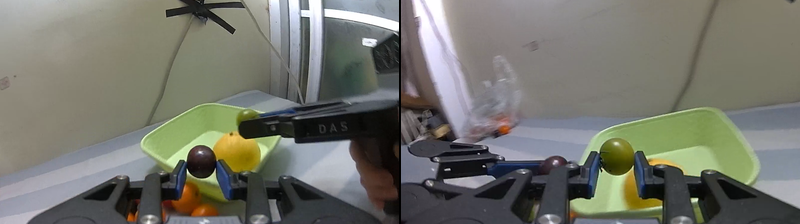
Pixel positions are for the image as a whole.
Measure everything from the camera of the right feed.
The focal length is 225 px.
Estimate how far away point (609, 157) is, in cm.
13.6
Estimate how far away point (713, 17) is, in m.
0.355
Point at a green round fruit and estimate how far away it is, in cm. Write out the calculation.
Position in the image: (617, 156)
Edge pixels: (616, 138), (616, 175)
Size in pixels = 175 - 138 = 37 px
Actual size ≈ 2.4 cm
Depth = focal length * actual size / size in pixels = 225 * 2.4 / 37 = 14.6 cm
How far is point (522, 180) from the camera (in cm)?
7.9
